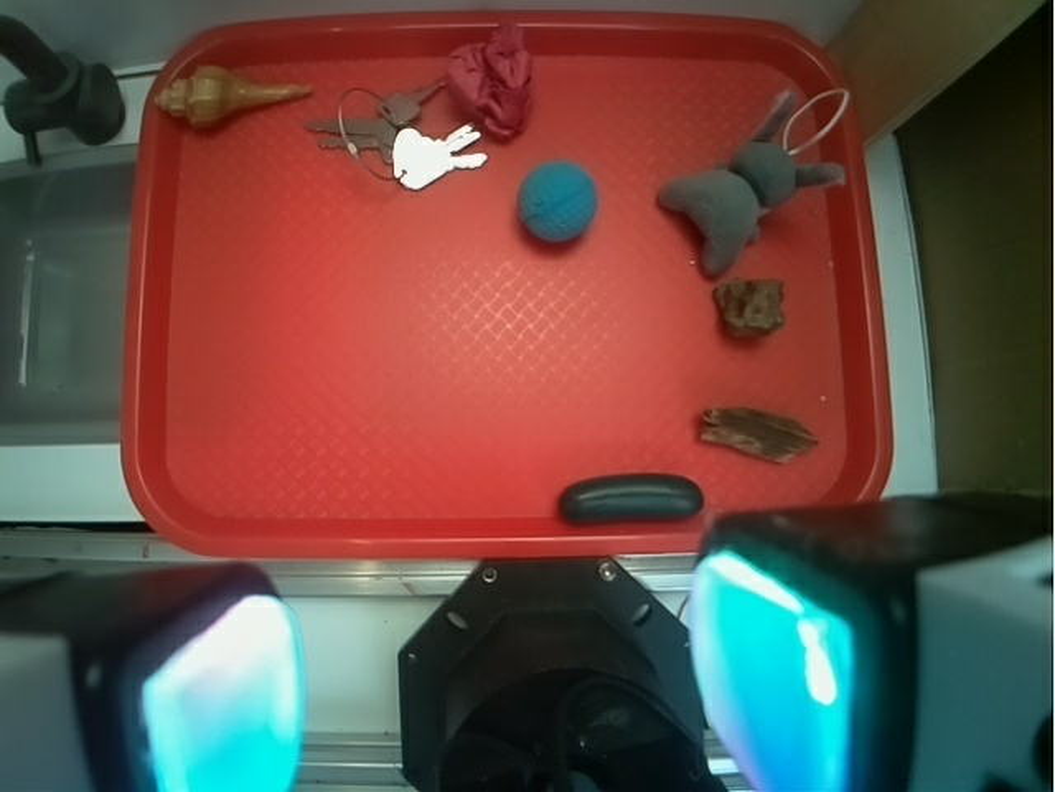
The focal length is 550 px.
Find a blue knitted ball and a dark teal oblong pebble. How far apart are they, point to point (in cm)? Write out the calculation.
Blue knitted ball: at (557, 200), depth ≈ 26.3 cm
Dark teal oblong pebble: at (628, 497), depth ≈ 27.0 cm
Offset across the image ≈ 15.0 cm
Depth offset = 27.0 - 26.3 = 0.7 cm
Straight-line distance = √(offset across the image² + depth offset²) = √(15.0² + 0.7²) = 15.0 cm
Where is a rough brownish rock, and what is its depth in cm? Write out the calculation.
Pixel: (752, 306)
Edge pixels: (717, 309), (782, 309)
Apparent size = 782 - 717 = 65 px
Real size ≈ 3.3 cm
Distance from the camera = focal length × real size / apparent size = 550 × 3.3 / 65 = 27.9 cm
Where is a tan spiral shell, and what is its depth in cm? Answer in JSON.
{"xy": [225, 99], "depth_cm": 29.2}
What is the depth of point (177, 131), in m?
0.30
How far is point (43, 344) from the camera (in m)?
0.30
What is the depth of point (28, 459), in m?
0.29
